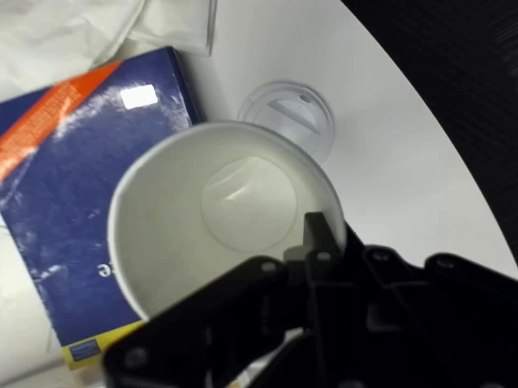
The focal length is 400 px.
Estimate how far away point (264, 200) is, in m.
0.218
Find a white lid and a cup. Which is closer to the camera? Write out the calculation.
White lid: at (284, 106), depth ≈ 35.5 cm
Cup: at (217, 194), depth ≈ 21.9 cm
Comparison: 21.9 < 35.5
Answer: cup
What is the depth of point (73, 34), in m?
0.316
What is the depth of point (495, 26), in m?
1.098
